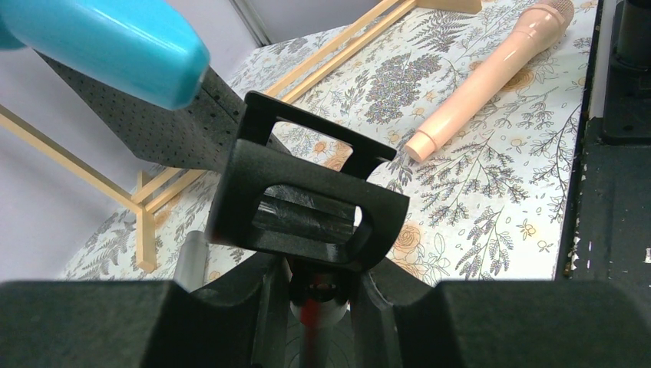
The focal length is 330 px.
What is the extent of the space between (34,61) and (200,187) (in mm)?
353

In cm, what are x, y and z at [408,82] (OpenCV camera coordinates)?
(11.1, -14.3, 44.7)

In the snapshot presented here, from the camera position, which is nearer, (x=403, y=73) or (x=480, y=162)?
(x=480, y=162)

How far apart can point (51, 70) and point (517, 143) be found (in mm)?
719

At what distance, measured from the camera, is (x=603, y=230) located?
229 mm

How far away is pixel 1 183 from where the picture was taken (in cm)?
52.8

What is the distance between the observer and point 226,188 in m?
0.07

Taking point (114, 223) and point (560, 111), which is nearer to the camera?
point (560, 111)

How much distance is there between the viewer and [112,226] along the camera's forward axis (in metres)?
0.59

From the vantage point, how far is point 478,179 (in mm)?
303

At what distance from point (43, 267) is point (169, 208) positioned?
269 millimetres

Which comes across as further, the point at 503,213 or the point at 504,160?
the point at 504,160

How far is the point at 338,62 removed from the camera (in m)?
0.56

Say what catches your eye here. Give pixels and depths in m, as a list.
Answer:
- stand [307,204]: 0.098 m

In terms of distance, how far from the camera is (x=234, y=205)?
0.238 feet

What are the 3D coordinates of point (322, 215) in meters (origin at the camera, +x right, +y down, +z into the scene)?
(-0.002, 0.008, 0.099)

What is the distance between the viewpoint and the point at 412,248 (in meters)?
0.29

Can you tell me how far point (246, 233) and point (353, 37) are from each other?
0.60 m
